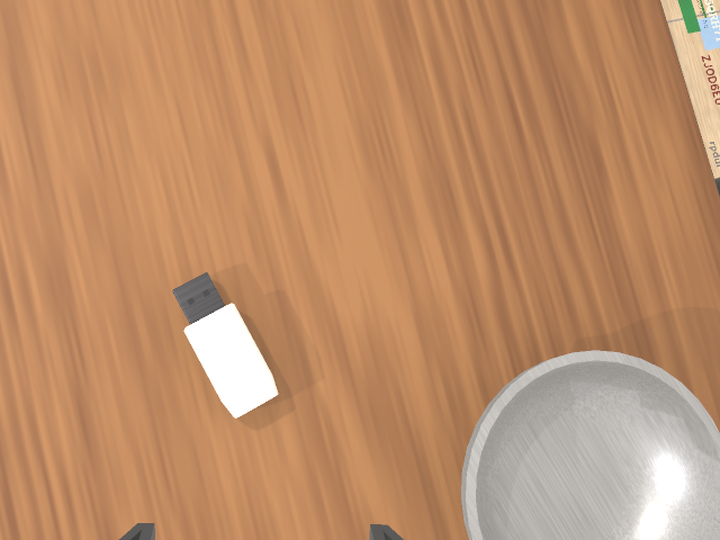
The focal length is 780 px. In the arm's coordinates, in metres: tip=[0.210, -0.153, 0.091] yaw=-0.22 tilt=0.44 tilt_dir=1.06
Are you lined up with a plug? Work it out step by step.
Plug: pixel (225, 347)
Spot straight below the gripper: (228, 481)
Error right in the image ≈ -0.002 m
Error up in the image ≈ 0.041 m
Image right, in the arm's axes = (cos(yaw), sin(yaw)) = (cos(-0.22), sin(-0.22)) = (0.976, -0.218)
Image up, in the arm's axes = (-sin(yaw), cos(yaw)) = (0.218, 0.976)
Move = error right × image right + error up × image up = -0.002 × (0.976, -0.218) + 0.041 × (0.218, 0.976) = (0.007, 0.040) m
New position = tip + move = (0.210, -0.153) + (0.007, 0.040) = (0.217, -0.113) m
Distance to move = √(0.007² + 0.040²) = 0.041 m
Lined up (within 0.02 m)? 0.041 ≥ 0.02, so no
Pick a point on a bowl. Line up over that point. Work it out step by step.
Bowl: pixel (596, 457)
Spot straight below the gripper: (228, 481)
Error right in the image ≈ 0.118 m
Error up in the image ≈ 0.007 m
Image right, in the arm's axes = (cos(yaw), sin(yaw)) = (cos(-0.22), sin(-0.22)) = (0.976, -0.218)
Image up, in the arm's axes = (-sin(yaw), cos(yaw)) = (0.218, 0.976)
Move = error right × image right + error up × image up = 0.118 × (0.976, -0.218) + 0.007 × (0.218, 0.976) = (0.117, -0.019) m
New position = tip + move = (0.210, -0.153) + (0.117, -0.019) = (0.327, -0.172) m
Distance to move = √(0.117² + (-0.019)²) = 0.119 m
Lined up to begin with (within 0.02 m)? 0.119 ≥ 0.02, so no
